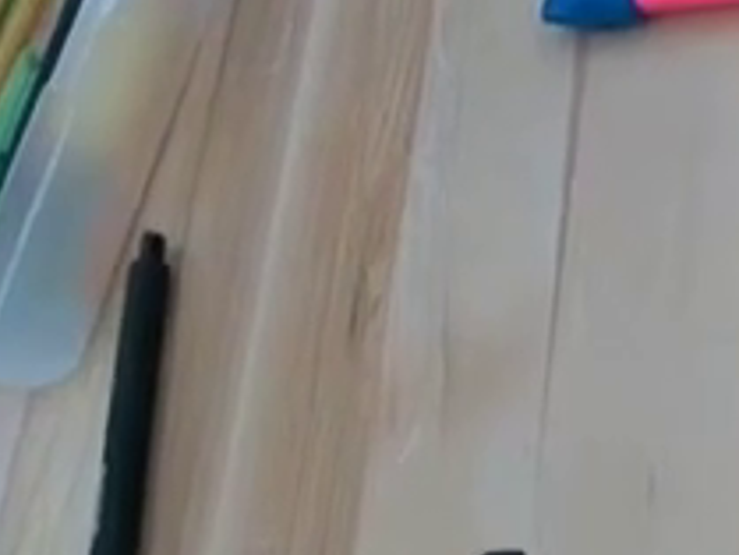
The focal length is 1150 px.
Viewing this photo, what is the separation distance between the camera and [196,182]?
32.6cm

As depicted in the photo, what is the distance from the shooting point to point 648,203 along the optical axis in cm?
21.5

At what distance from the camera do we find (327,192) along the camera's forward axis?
0.285m

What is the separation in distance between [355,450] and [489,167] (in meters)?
0.067

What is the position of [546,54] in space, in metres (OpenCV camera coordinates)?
(0.039, -0.048, 0.253)

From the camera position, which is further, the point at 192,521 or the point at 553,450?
the point at 192,521

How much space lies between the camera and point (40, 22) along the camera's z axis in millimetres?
407

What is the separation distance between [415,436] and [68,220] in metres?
0.130

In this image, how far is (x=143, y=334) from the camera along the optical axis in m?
0.306

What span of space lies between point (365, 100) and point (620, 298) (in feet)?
0.337

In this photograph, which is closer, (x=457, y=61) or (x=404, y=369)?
(x=404, y=369)

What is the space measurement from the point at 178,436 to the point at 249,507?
0.036 metres

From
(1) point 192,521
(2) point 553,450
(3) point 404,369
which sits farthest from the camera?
(1) point 192,521

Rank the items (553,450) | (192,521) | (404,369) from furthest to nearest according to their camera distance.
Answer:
(192,521) > (404,369) > (553,450)

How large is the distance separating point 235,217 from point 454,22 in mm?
75

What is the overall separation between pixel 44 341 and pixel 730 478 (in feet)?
0.647

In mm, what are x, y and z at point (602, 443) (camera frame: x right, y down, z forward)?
(41, 29, 200)

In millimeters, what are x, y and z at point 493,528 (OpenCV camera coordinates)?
(23, 46, 209)

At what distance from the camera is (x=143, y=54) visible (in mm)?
338

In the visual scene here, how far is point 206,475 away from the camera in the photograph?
0.895 ft

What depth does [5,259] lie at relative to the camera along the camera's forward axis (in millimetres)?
316

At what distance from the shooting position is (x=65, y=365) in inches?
12.81
